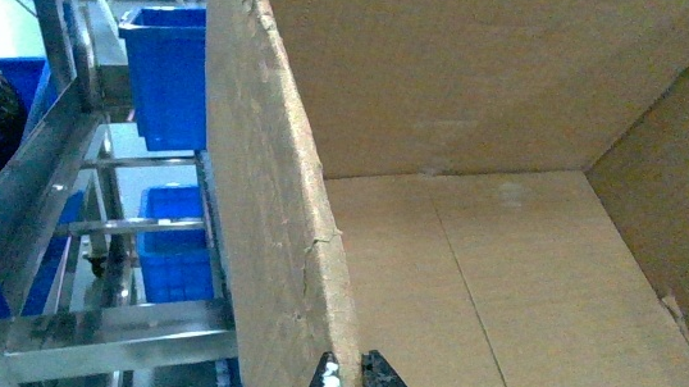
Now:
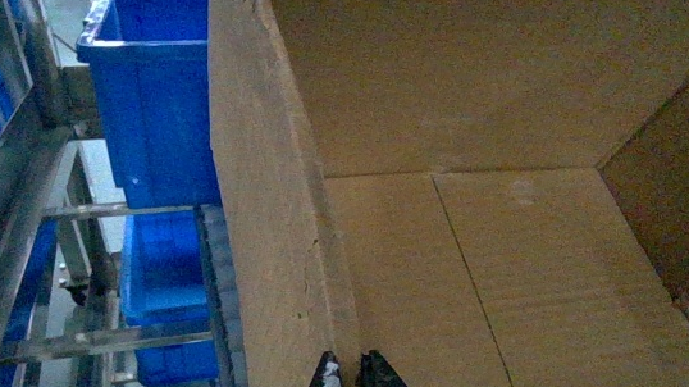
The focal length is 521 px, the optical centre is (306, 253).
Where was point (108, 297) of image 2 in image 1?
[124, 267]
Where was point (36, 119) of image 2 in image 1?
[78, 102]
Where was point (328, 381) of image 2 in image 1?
on the gripper
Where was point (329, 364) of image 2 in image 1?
on the gripper
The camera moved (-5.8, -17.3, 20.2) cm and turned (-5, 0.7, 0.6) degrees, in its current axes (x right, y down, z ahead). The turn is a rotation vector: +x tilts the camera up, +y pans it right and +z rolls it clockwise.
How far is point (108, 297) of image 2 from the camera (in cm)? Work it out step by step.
Match in image 1: (124, 267)
Lens distortion: small
Corrected for the turn = (124, 267) rotated by (5, -0.7, -0.6) degrees = (116, 223)
Parallax in y = 223 - 297 = -74 px
Pixels from centre = 223 - 253 = -30 px
Depth = (focal length * move down - pixels from centre * move ahead) / parallax = (521 * (-17.3) - (-30) * 20.2) / (-74) = (-9013.3 - (-606)) / (-74) = -8407.3 / (-74) = 113.6 cm
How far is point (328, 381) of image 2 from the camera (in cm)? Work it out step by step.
Match in image 1: it moves with the camera, so can't triangulate
Depth: about 8.5 cm
